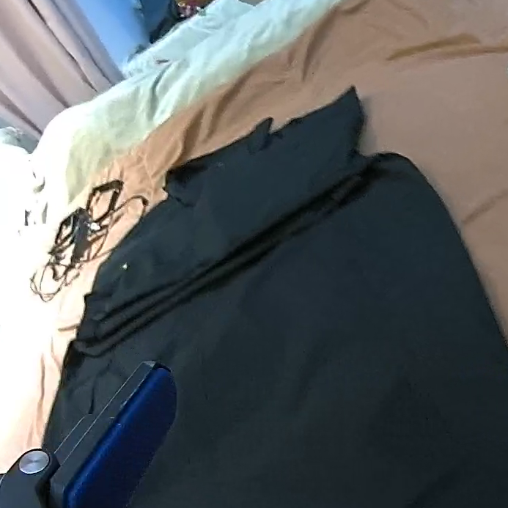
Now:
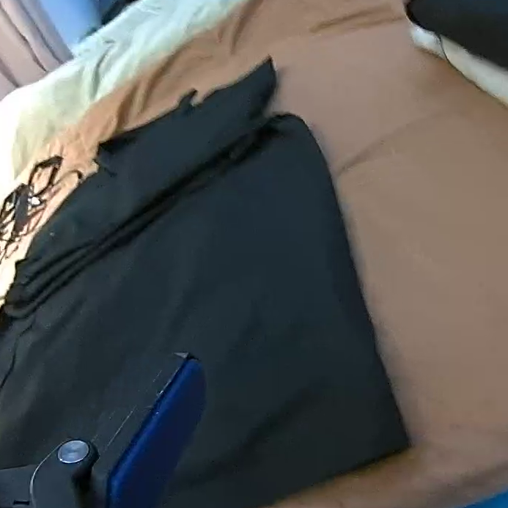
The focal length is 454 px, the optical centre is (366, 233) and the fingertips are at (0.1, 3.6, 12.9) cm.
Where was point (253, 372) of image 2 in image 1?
[406, 437]
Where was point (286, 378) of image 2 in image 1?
[444, 443]
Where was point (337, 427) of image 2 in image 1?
[503, 490]
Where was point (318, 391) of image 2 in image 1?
[480, 455]
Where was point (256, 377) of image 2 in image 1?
[411, 441]
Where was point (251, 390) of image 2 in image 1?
[407, 455]
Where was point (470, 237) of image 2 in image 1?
out of view
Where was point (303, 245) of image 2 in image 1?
[441, 302]
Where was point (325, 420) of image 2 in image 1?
[490, 483]
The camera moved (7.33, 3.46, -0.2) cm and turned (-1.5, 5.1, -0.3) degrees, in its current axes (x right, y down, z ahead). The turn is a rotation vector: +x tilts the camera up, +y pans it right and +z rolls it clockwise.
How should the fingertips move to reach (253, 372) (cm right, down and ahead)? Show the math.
Match in image 1: (406, 437)
Lens distortion: too large to triangulate
Estimated depth: about 27.4 cm
Right of the camera: about -7.2 cm
Down from the camera: about 8.9 cm
Offset = (right, down, depth) - fingertips = (-7.2, 8.9, 27.4) - (0.1, 3.6, 12.9) = (-7.3, 5.3, 14.5) cm
Would the fingertips close on that exact spot? no
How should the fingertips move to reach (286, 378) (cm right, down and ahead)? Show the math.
Match in image 1: (444, 443)
Lens distortion: too large to triangulate
Estimated depth: about 26.3 cm
Right of the camera: about -4.9 cm
Down from the camera: about 8.8 cm
Offset = (right, down, depth) - fingertips = (-4.9, 8.8, 26.3) - (0.1, 3.6, 12.9) = (-5.0, 5.2, 13.4) cm
Would the fingertips close on that exact spot? no
